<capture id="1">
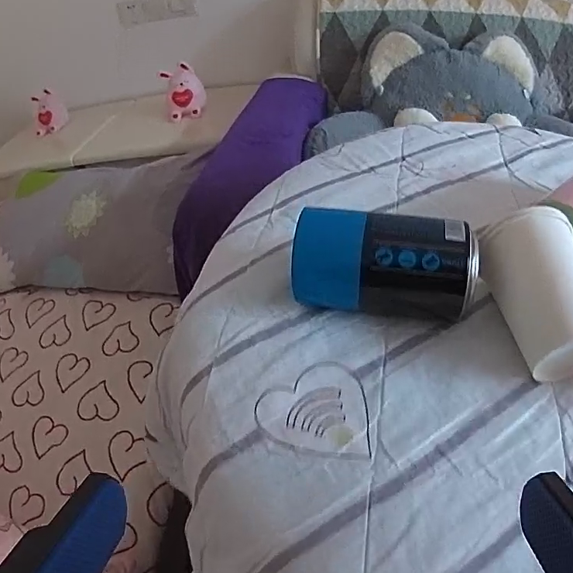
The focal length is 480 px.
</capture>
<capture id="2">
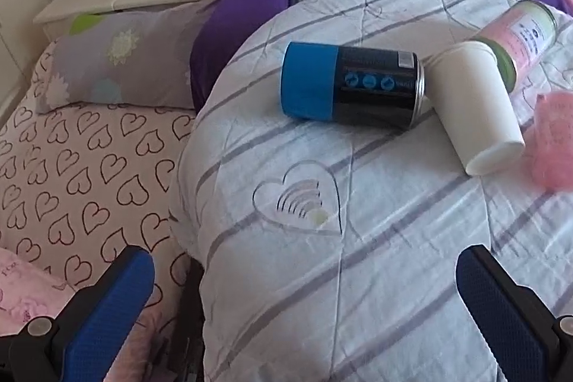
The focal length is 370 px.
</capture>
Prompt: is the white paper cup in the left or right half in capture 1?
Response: Right

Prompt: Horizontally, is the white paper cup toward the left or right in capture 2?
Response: Right

